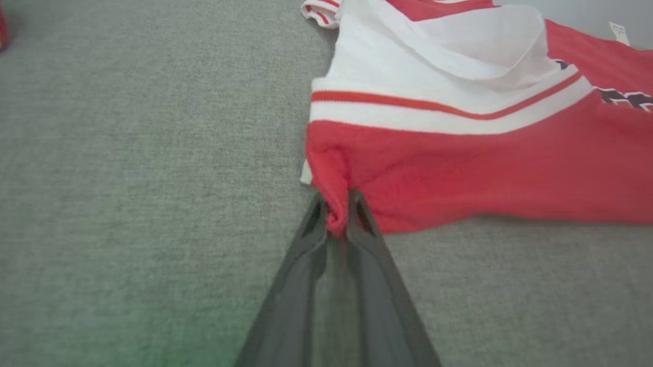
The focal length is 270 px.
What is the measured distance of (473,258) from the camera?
0.105 meters

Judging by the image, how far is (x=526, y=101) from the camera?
132 millimetres

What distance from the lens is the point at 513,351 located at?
90 millimetres

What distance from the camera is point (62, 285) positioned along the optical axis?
0.257 feet

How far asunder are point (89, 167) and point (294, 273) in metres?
0.090

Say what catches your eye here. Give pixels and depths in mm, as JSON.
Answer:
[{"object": "red cloth", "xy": [504, 156], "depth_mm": 119}]

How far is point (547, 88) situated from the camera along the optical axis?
134 millimetres

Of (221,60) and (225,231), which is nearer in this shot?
(225,231)

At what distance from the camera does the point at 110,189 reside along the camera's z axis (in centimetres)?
9.5

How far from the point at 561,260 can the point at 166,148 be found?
0.175 m

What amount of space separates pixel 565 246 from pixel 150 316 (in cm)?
16.8

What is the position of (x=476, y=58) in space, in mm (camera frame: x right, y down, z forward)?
(84, -70, 147)

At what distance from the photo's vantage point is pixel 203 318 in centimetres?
8.0

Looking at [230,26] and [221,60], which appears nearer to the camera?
[221,60]

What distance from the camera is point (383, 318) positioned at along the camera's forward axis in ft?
0.198

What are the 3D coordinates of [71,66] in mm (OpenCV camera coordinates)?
(-120, -55, 124)

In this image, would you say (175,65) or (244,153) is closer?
(244,153)
